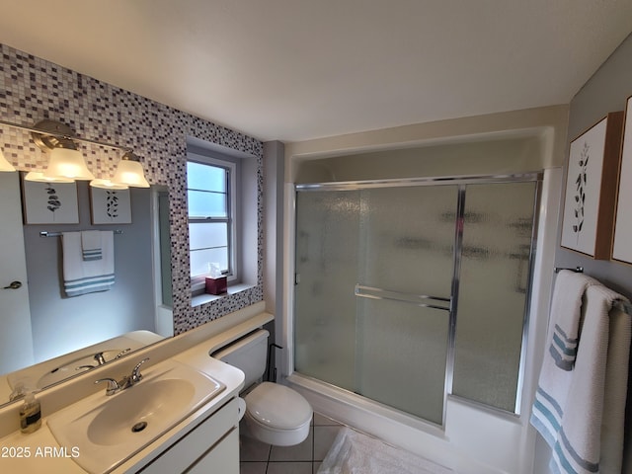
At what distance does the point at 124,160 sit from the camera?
4.05ft

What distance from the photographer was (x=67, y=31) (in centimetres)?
86

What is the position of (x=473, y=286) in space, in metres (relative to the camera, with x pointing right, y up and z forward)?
(1.03, -0.33, 1.67)

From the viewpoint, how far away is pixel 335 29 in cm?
82

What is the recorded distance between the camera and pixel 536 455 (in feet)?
4.78

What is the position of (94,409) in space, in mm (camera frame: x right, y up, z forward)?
(-957, -744, 1101)

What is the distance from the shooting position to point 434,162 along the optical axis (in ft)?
7.11

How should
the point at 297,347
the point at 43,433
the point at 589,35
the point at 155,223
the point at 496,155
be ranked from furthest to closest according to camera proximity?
the point at 297,347, the point at 496,155, the point at 155,223, the point at 43,433, the point at 589,35

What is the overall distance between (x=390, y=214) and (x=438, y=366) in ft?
3.75

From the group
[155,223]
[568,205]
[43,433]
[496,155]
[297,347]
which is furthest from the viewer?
[297,347]

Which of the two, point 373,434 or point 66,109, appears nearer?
point 66,109

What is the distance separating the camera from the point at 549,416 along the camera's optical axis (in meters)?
1.07

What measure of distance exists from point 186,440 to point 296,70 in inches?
62.9

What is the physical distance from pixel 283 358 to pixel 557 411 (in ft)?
5.97

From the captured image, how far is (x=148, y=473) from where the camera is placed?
920mm

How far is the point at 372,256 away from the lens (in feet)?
6.60

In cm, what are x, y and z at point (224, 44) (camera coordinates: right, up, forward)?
(-33, 68, 91)

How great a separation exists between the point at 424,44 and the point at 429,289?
1.46m

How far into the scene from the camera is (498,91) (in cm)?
120

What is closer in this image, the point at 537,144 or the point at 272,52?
the point at 272,52

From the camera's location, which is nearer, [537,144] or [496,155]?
[537,144]

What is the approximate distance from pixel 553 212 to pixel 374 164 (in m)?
1.33

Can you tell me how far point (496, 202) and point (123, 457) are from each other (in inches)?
83.9
